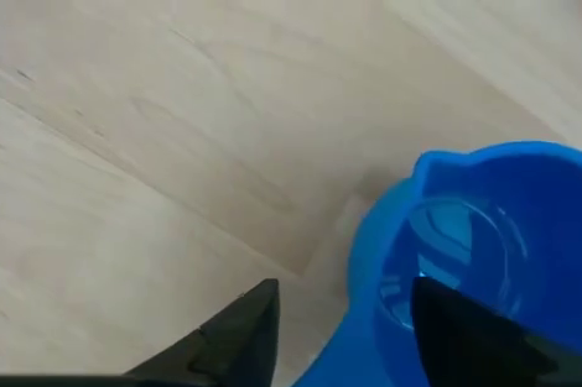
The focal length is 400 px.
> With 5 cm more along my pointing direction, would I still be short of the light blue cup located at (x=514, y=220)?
No.
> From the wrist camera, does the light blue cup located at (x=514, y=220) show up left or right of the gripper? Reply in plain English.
With the gripper as reference, the light blue cup located at (x=514, y=220) sits to the right.
